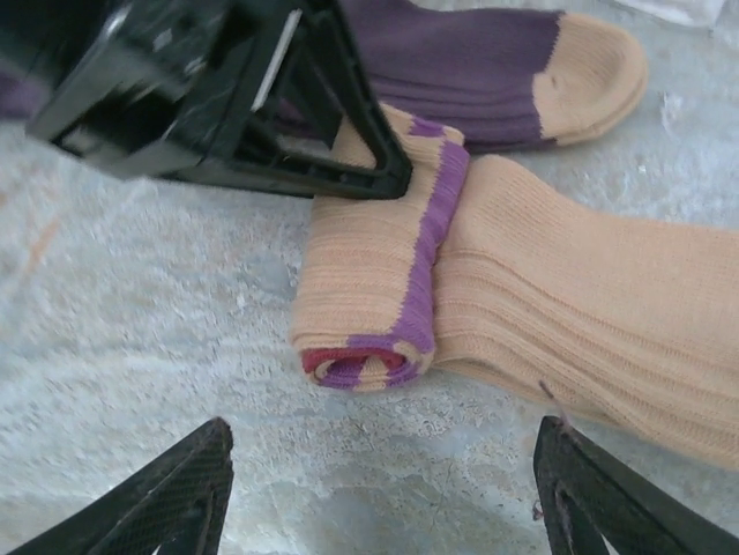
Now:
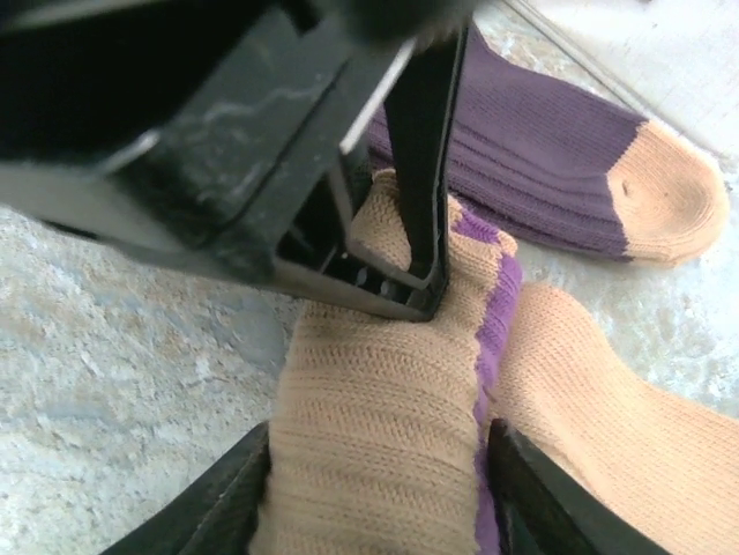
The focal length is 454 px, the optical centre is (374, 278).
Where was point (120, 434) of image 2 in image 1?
[201, 346]
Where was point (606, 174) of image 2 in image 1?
[538, 73]
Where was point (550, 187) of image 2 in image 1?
[479, 105]
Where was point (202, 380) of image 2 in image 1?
[241, 309]
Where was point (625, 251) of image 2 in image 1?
[541, 135]
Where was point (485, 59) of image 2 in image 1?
[414, 20]
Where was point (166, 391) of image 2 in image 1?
[222, 319]
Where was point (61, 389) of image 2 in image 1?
[167, 329]
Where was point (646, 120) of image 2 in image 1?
[562, 12]
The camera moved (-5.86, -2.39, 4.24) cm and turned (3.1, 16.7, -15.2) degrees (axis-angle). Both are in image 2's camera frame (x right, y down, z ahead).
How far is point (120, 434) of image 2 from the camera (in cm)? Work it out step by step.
Match in image 1: (201, 346)
Lens distortion: small
Without the rotation = (201, 346) rotated by (-3.1, -16.7, 15.2) degrees = (5, 309)
Parallax in y = 309 − 434 = -125 px
Pixels from centre = 309 − 278 = 31 px
Depth = (focal length × move down − pixels from centre × move ahead) ÷ parallax = (454 × (-2.39) − 31 × 4.24) ÷ (-125) = (-1085.06 − 131.44) ÷ (-125) = -1216.5 ÷ (-125) = 9.7 cm
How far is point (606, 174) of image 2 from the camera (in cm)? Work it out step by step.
Match in image 1: (538, 73)
Lens distortion: small
Without the rotation = (538, 73) rotated by (-3.1, -16.7, 15.2) degrees = (438, 144)
Parallax in x = 438 − 606 = -168 px
Pixels from centre = 438 − 374 = 64 px
Depth = (focal length × move right − pixels from centre × move ahead) ÷ parallax = (454 × (-5.86) − 64 × 4.24) ÷ (-168) = (-2660.44 − 271.36) ÷ (-168) = -2931.8 ÷ (-168) = 17.5 cm
